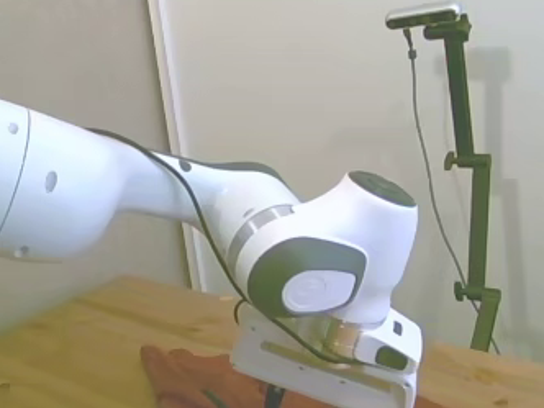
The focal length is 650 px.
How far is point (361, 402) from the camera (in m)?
0.677
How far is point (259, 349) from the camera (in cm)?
69.4
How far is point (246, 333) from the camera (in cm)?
69.1
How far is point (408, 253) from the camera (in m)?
0.603
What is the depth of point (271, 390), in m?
0.717
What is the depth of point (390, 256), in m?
0.588
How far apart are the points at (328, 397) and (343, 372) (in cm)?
3.5
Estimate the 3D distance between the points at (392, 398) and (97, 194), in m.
0.390
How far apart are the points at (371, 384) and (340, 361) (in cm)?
4.6
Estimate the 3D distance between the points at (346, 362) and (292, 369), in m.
0.063
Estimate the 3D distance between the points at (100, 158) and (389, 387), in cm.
39.0
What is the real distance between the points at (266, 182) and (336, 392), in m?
0.237
